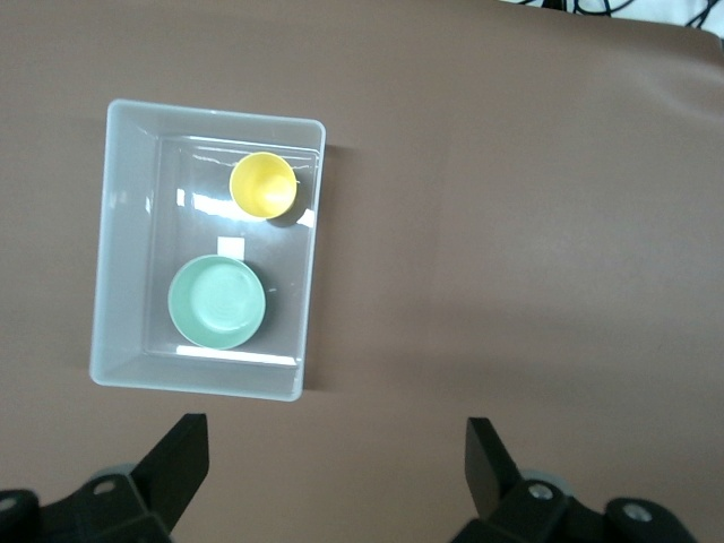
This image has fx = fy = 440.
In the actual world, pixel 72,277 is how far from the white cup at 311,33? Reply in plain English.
I don't see the white cup anywhere in the frame.
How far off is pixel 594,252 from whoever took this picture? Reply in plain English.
Approximately 60.8 centimetres.
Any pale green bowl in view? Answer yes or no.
Yes.
